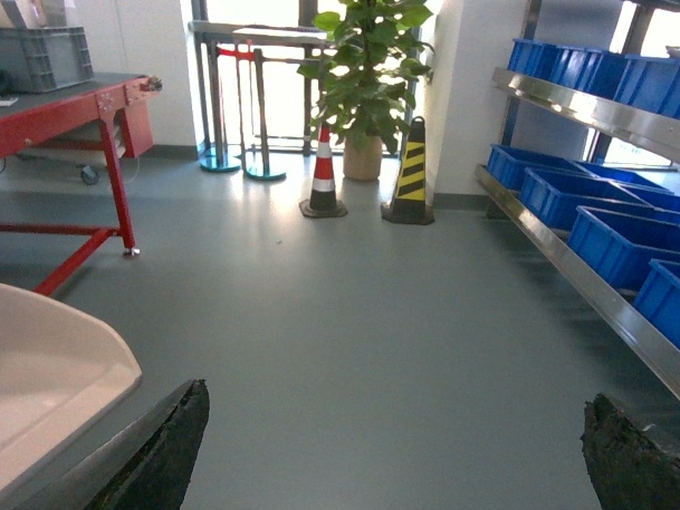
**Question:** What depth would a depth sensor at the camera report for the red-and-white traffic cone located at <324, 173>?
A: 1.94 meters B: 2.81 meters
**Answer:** B

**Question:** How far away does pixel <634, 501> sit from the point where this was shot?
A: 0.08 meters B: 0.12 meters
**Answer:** A

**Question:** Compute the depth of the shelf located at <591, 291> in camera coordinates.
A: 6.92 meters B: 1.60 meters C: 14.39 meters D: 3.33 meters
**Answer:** B

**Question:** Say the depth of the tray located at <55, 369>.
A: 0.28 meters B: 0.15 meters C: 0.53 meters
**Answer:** A

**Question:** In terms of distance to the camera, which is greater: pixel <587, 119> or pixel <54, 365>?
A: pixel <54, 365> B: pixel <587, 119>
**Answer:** B

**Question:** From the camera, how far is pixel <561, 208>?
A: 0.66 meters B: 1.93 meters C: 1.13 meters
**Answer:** B

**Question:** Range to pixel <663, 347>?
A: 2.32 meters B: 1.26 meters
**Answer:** B

